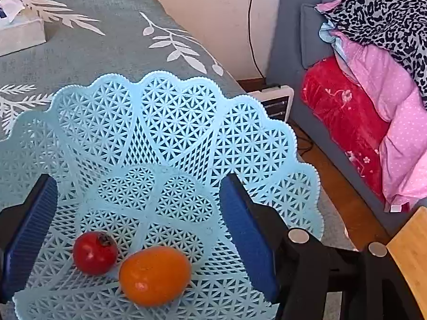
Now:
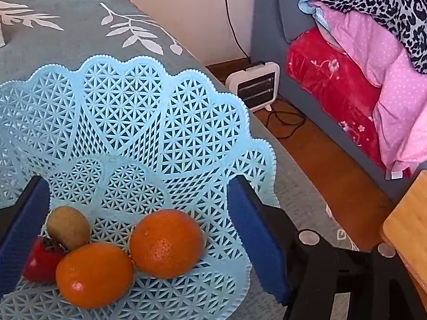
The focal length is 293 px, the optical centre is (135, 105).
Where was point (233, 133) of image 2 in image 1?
[280, 156]
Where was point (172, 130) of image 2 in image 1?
[223, 148]
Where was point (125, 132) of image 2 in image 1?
[177, 145]
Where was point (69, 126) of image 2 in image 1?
[124, 134]
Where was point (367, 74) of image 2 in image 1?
[378, 108]
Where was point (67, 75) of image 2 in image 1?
[127, 86]
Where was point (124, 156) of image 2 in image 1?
[175, 168]
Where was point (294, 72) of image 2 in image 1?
[308, 98]
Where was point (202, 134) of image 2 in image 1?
[251, 154]
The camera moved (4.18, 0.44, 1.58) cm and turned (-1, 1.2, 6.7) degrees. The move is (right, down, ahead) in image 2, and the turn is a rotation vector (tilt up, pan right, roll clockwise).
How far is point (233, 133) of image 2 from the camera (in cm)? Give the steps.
In image 1: (280, 156)
Lens distortion: too large to triangulate
Estimated depth ≈ 17.5 cm
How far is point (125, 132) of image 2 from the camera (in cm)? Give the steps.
In image 1: (177, 145)
Lens distortion: small
Corrected for the turn = (177, 145) rotated by (1, -1.2, -6.7) degrees = (175, 135)
Shift in x = 175 − 125 = 50 px
Pixels from centre = 175 − 135 = 40 px
Depth = (focal length × move right − pixels from centre × move ahead) ÷ shift = (293 × 4.18 − 40 × 1.58) ÷ 50 = (1224.74 − 63.2) ÷ 50 = 1161.54 ÷ 50 = 23.2 cm
